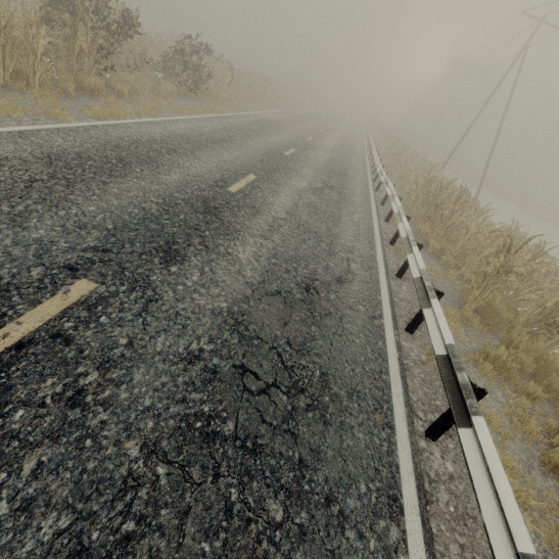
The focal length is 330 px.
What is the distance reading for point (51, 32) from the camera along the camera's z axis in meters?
10.3

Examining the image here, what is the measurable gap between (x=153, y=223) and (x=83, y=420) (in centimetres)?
301

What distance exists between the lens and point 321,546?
239 cm

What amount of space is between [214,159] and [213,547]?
778 centimetres

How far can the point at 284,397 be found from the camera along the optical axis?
3.26m

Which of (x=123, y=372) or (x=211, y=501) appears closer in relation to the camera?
(x=211, y=501)

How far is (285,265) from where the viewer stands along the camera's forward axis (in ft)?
17.4

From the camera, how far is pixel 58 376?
2.54 meters

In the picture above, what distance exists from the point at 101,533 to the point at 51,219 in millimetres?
3445

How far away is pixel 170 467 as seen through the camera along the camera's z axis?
2368 mm

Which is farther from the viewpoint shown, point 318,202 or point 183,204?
point 318,202

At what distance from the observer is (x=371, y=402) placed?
12.2 ft

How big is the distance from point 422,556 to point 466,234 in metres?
9.98

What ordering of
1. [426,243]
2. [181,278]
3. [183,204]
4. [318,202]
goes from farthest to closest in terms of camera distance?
1. [426,243]
2. [318,202]
3. [183,204]
4. [181,278]

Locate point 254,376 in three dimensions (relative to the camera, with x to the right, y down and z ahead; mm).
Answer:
(-240, 952, 3295)

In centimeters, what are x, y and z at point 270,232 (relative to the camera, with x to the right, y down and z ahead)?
(-17, -89, 603)

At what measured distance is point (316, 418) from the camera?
3217 millimetres

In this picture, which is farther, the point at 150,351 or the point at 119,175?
the point at 119,175

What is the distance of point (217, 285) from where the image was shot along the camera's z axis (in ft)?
13.7

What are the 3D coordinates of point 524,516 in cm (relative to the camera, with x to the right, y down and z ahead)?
(257, 247, 352)

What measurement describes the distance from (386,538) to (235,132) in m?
12.1

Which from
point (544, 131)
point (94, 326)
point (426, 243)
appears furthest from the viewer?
point (544, 131)
